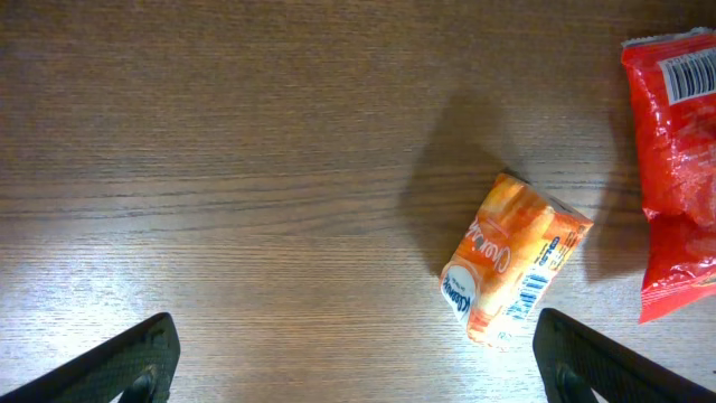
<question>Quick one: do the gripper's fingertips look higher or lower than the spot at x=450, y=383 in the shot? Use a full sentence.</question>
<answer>In the shot, the gripper's fingertips appear higher than the spot at x=450, y=383.</answer>
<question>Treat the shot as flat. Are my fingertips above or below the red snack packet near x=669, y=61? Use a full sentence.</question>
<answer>In the shot, the fingertips are below the red snack packet near x=669, y=61.</answer>
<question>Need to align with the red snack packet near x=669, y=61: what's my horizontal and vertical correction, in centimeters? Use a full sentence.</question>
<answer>You point straight at the red snack packet near x=669, y=61 after moving 14.5 cm right and 5.8 cm up.</answer>
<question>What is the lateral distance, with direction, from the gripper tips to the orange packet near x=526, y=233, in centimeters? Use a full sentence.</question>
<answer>To line the gripper up with the orange packet near x=526, y=233, it needs to move 7.4 cm right.</answer>
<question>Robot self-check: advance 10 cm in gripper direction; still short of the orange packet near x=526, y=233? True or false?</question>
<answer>False.</answer>
